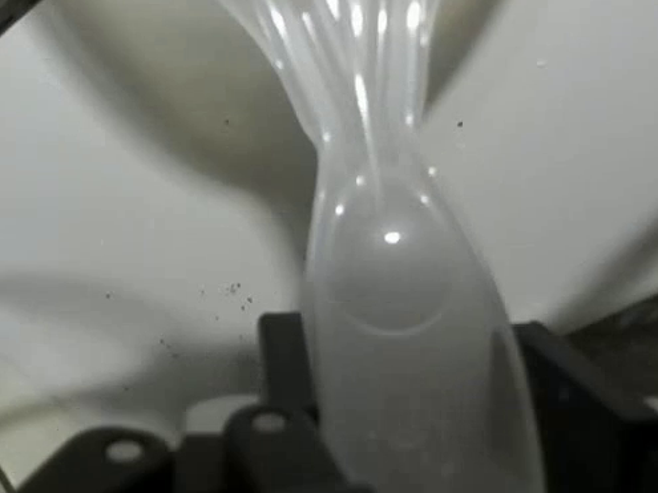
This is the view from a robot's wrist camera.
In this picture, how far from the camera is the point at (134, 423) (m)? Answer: From the viewpoint of this photo, the point at (134, 423) is 0.452 m away.
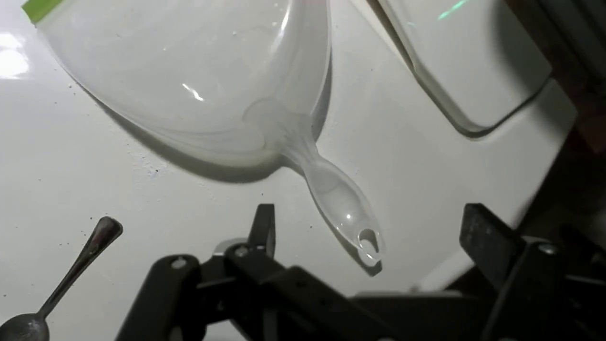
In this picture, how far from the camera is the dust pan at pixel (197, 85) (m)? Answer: From the viewpoint of this photo, the dust pan at pixel (197, 85) is 0.220 m away.
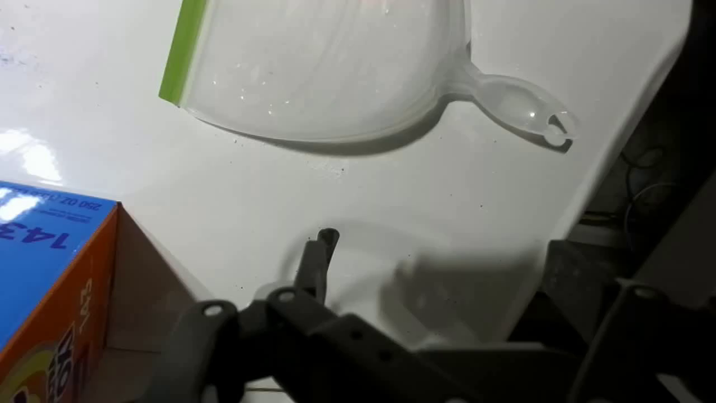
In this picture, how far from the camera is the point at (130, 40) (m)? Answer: From the viewpoint of this photo, the point at (130, 40) is 0.286 m away.
